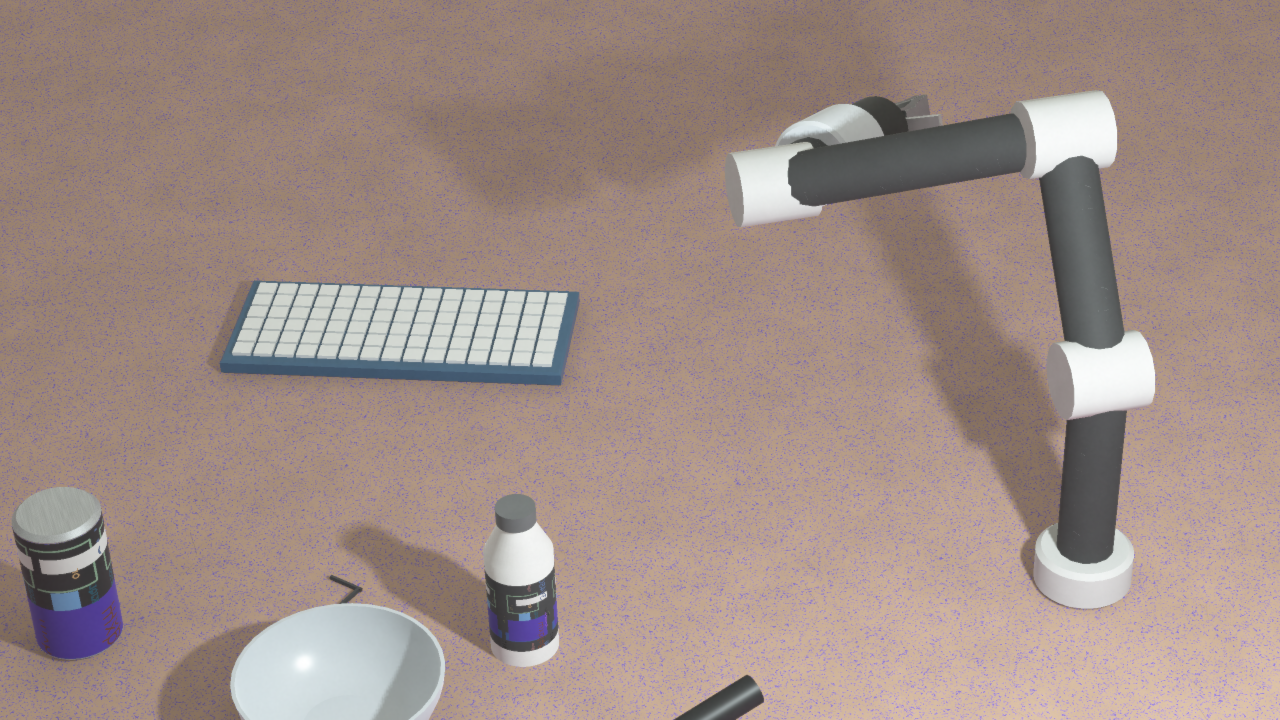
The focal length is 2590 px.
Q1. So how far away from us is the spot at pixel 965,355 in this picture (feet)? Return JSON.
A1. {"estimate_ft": 7.4}

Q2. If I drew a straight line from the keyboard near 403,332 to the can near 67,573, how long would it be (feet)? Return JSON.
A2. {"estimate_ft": 1.5}

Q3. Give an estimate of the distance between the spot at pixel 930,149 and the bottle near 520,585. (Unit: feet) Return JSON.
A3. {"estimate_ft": 1.4}

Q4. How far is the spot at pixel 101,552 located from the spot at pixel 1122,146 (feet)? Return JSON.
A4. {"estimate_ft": 3.7}

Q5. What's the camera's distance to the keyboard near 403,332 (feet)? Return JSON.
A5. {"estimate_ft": 7.5}

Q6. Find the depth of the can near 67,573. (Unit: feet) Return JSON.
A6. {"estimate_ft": 6.3}

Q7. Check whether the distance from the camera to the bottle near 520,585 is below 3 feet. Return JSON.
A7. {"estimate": false}

